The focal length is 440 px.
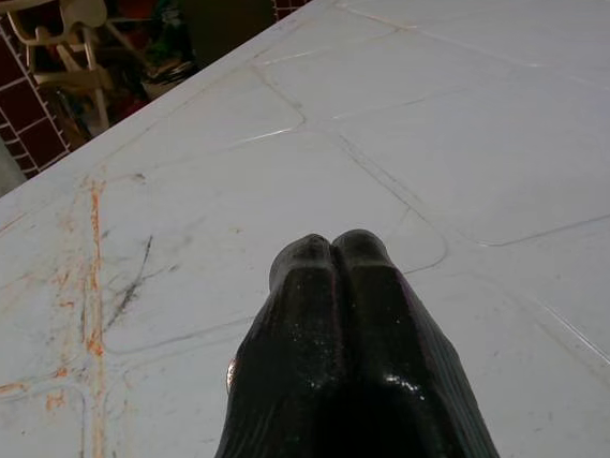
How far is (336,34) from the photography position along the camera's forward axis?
0.338 metres

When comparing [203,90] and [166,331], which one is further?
[203,90]

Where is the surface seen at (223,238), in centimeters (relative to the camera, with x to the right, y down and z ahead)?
(-3.0, 0.4, 15.8)

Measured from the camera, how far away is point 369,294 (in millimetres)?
73

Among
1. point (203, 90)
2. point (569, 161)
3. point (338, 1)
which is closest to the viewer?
point (569, 161)

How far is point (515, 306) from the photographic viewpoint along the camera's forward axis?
11.6cm

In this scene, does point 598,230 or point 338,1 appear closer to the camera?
point 598,230

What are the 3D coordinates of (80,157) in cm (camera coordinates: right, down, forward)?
(-12.3, -3.9, 23.5)

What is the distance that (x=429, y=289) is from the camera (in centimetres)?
12.4

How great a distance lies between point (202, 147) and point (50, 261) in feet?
0.297

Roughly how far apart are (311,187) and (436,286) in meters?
0.071

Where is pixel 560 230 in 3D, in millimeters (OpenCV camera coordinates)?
(79, 0, 135)

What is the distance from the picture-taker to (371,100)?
23.3 cm

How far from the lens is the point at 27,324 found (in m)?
0.139

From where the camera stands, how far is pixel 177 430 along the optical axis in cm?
10.2

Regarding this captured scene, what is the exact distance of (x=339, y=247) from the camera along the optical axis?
10.6 cm

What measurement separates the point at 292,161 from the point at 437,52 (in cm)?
14.4

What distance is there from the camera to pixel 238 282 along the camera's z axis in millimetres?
139

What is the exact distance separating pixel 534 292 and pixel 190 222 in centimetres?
12.1

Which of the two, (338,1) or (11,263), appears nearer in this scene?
(11,263)

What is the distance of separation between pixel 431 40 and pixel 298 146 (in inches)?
6.06

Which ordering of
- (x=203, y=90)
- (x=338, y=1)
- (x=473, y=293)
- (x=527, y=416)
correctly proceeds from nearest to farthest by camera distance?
(x=527, y=416)
(x=473, y=293)
(x=203, y=90)
(x=338, y=1)

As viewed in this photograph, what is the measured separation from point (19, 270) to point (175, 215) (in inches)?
2.41
